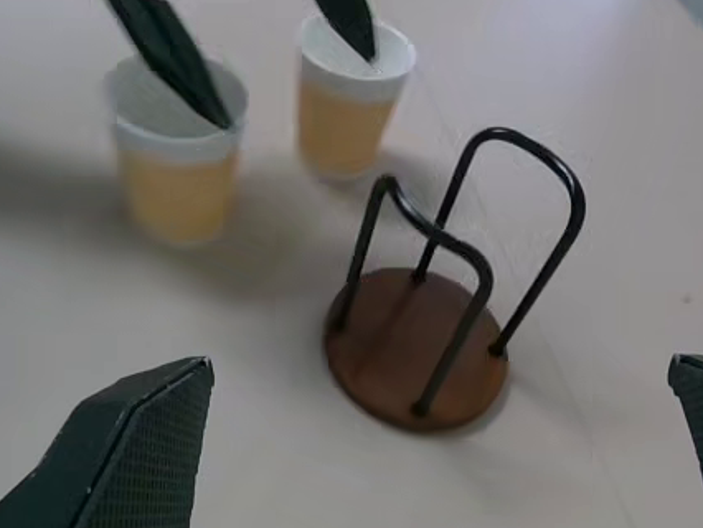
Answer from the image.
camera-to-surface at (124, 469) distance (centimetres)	7
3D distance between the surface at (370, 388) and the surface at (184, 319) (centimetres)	11
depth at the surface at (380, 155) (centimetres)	47
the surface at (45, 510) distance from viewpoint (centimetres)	6
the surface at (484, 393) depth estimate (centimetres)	35
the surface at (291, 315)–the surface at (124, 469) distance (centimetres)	30
